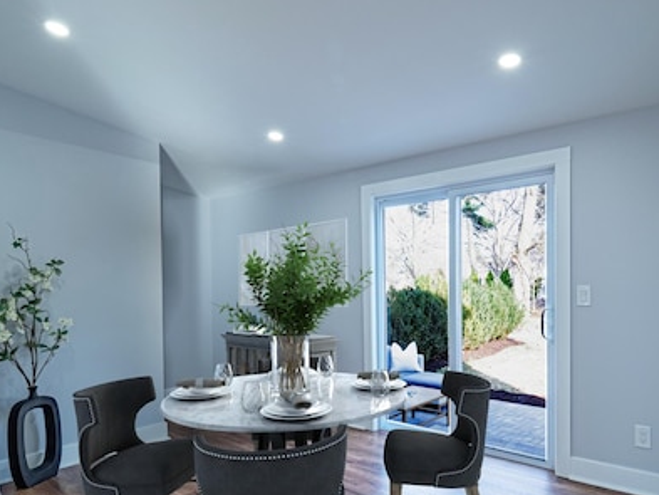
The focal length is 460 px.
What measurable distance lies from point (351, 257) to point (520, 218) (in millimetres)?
1544

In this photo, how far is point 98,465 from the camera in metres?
2.09

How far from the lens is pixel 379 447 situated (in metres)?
3.56

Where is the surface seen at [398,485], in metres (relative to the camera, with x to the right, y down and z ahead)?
(0.34, 1.16, 2.06)

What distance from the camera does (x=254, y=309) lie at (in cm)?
508

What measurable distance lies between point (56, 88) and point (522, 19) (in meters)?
2.86

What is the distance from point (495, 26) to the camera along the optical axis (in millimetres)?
2179

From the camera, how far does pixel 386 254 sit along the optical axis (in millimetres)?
4186

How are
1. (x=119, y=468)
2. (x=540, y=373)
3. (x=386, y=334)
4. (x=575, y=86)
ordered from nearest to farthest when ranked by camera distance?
(x=119, y=468) → (x=575, y=86) → (x=540, y=373) → (x=386, y=334)

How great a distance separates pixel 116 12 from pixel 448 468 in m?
2.60

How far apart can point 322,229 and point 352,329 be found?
103cm

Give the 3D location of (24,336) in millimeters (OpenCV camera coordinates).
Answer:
(-2097, 646, 3313)

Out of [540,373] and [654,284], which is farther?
[540,373]

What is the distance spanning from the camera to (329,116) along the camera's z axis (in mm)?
3263

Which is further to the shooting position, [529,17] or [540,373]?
[540,373]

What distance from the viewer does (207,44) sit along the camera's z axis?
2.54m

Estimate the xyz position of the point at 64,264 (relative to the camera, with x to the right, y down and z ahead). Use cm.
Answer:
(-194, 16, 358)

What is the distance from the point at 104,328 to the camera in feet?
12.3

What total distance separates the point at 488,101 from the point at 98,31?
2.16 meters

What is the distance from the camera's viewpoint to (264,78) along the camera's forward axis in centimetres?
284

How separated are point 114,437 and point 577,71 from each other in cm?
308

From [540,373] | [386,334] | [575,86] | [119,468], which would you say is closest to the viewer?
[119,468]

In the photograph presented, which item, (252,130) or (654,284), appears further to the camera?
(252,130)
